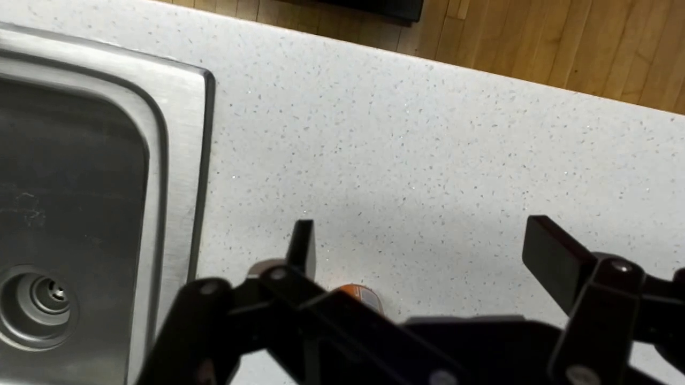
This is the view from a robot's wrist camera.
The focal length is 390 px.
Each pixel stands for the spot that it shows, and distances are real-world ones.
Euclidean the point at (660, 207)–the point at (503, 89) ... 18.9 cm
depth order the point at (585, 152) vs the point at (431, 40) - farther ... the point at (431, 40)
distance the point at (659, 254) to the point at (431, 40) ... 87.5 cm
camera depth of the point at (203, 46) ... 32.7 cm
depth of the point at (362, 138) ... 34.7 cm
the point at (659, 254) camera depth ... 37.4 cm
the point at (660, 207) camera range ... 36.6 cm
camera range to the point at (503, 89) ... 34.1 cm
